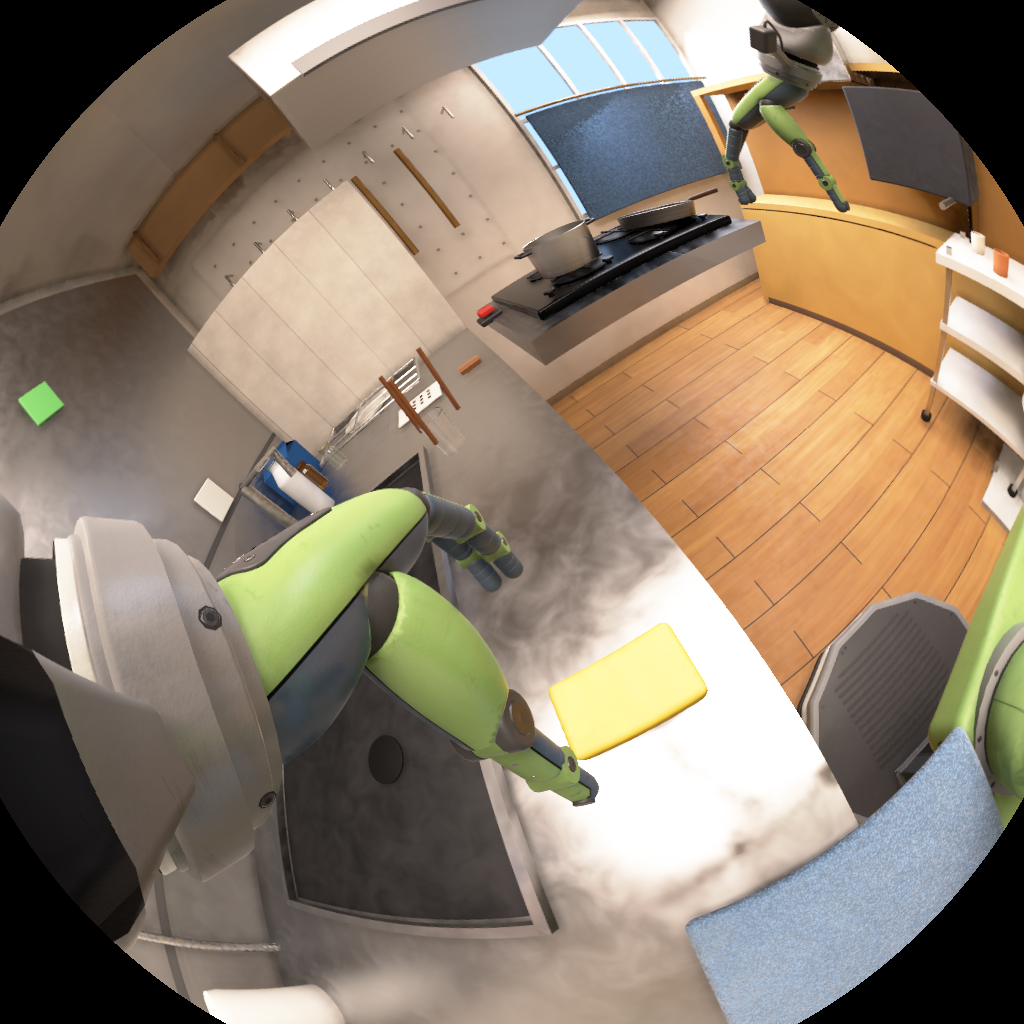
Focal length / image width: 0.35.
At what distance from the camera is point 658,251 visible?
0.77 meters

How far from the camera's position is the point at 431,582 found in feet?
1.69

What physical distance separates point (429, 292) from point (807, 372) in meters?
1.90

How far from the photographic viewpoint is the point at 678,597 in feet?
1.03

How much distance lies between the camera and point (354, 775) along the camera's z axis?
0.37 metres

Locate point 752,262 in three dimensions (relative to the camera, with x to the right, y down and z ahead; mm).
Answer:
(1939, -2011, 1872)

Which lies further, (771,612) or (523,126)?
(523,126)

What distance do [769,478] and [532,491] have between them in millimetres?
1242

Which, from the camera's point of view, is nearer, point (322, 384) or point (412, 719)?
point (412, 719)

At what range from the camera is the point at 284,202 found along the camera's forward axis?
103.8 cm

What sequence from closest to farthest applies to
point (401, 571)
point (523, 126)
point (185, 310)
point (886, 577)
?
point (401, 571) → point (886, 577) → point (523, 126) → point (185, 310)

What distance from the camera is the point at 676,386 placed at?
1785 mm

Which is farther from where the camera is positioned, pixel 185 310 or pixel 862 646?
pixel 185 310

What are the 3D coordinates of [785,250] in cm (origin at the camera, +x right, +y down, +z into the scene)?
(168.1, -160.8, 127.1)

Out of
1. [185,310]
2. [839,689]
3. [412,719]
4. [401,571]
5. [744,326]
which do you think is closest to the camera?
[401,571]

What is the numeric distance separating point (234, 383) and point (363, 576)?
163.5 cm

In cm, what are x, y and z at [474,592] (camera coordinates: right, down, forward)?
(-5.0, 10.7, 46.2)

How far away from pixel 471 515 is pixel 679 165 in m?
2.70

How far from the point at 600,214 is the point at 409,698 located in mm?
2312

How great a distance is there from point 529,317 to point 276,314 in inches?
39.08

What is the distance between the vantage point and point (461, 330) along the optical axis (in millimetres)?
1304

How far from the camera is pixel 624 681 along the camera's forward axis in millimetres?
269

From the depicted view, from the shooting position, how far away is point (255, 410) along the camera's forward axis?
121.0cm
